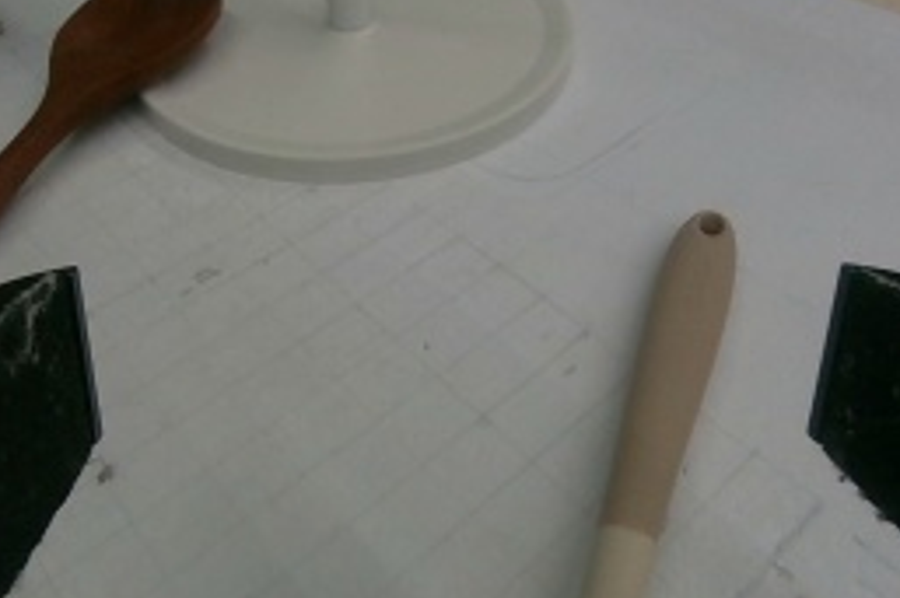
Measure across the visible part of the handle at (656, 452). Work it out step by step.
Actual size ≈ 1.4 cm
Edge pixels: (623, 444), (680, 458)
Size in pixels = √((680 − 623)² + (458 − 444)²) = 59 px
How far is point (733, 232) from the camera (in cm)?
26.9
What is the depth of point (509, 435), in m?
0.219
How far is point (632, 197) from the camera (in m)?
0.284
